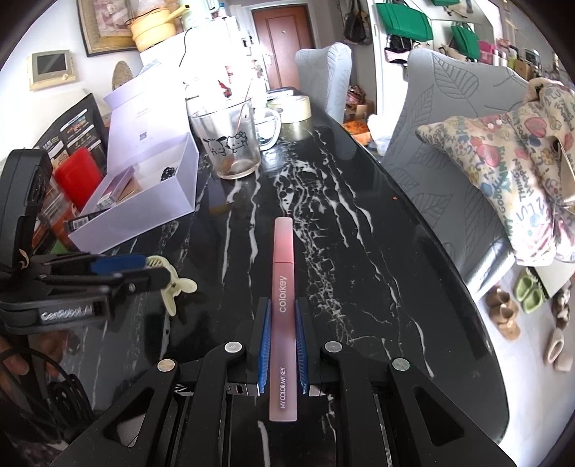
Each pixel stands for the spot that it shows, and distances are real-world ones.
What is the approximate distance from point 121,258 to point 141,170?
0.32 metres

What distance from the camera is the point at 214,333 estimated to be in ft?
0.53

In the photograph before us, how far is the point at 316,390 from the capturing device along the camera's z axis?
0.06 metres

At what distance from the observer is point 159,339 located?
164mm

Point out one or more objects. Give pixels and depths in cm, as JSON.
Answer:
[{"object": "black marble table", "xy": [341, 251], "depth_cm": 19.5}, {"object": "pink lip gloss tube", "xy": [283, 287], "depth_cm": 12.6}]

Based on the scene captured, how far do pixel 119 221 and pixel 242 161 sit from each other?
0.20 metres

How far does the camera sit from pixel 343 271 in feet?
0.60

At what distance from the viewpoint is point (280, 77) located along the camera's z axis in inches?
116.04

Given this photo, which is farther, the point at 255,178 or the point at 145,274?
the point at 255,178

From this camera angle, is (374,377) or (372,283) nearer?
(374,377)

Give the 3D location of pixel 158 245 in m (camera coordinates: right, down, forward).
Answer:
(-0.157, 0.000, 0.249)

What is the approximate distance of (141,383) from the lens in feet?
0.17

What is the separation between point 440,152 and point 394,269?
31.2 cm

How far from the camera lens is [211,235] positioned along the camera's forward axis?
24.1cm

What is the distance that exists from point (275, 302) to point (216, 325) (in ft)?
0.25

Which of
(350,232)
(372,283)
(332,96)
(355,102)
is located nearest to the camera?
(372,283)

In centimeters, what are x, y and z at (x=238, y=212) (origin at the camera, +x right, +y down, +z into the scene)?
(-5.3, -3.9, 25.9)

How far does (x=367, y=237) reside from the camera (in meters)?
0.20
